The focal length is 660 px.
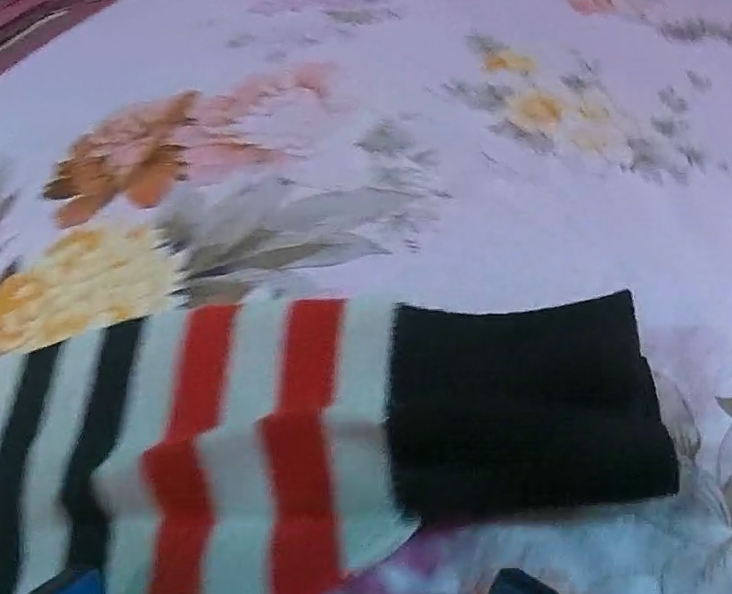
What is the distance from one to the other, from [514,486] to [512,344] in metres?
0.04

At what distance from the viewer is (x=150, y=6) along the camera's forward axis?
1.693 ft

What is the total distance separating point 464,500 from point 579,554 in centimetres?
3.2

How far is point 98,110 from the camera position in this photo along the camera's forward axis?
390mm

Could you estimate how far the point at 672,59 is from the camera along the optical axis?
1.018 ft

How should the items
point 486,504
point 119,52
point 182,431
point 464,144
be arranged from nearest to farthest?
point 486,504 → point 182,431 → point 464,144 → point 119,52

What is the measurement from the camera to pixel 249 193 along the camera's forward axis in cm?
28.3

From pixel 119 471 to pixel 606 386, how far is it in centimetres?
13.3

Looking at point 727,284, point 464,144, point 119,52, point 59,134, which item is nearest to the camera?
point 727,284

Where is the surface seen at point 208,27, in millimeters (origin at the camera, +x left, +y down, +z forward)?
(107, -199, 443)

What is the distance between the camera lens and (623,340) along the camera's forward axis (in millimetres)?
170

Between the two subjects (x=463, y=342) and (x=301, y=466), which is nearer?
(x=301, y=466)

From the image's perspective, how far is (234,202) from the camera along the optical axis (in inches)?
11.09

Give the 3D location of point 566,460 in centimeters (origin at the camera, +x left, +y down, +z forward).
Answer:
(-4.9, 3.8, 15.1)

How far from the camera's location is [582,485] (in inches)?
5.90

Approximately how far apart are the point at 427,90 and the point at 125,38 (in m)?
0.29

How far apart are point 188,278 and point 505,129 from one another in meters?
0.15

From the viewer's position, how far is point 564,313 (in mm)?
187

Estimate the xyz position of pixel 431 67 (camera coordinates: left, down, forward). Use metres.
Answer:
(-0.035, -0.120, 0.329)

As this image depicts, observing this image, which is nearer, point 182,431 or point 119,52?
point 182,431

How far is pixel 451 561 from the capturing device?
0.15 m

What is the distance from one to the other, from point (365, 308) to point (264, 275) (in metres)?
0.06
